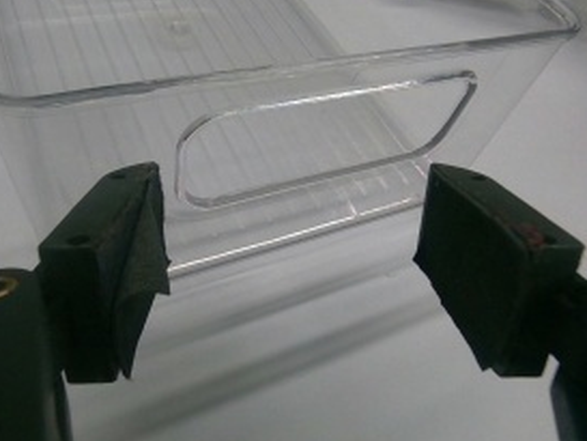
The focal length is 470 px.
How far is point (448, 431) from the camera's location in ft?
0.470

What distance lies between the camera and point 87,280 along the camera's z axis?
0.071 meters

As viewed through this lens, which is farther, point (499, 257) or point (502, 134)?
point (502, 134)

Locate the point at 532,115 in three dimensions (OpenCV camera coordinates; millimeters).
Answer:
(124, -55, 250)

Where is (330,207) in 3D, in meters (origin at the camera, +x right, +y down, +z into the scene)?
(0.014, -0.005, 0.180)

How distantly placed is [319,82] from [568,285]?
6.6 cm

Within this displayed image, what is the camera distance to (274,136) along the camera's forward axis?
19.7cm

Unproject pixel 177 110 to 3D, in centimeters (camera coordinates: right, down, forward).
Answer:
(-2.3, -2.2, 9.3)

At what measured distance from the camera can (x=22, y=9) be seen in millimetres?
212

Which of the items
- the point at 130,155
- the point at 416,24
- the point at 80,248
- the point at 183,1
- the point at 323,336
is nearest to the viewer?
the point at 80,248

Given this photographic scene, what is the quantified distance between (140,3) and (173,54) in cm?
4.3

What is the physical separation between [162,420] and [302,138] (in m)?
0.123

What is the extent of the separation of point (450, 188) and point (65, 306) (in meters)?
0.078

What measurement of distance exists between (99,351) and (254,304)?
0.079 metres

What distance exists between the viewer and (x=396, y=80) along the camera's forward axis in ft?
0.390

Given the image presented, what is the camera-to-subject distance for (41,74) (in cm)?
19.1

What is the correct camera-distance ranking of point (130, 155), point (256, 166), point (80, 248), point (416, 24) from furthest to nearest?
1. point (416, 24)
2. point (256, 166)
3. point (130, 155)
4. point (80, 248)

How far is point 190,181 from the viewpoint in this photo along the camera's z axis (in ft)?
0.564

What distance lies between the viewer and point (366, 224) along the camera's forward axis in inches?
7.15

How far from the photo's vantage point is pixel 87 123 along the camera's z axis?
0.281 ft

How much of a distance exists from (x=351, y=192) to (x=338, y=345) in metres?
0.058

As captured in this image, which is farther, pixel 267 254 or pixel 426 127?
pixel 426 127

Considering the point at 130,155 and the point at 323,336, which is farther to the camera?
the point at 323,336
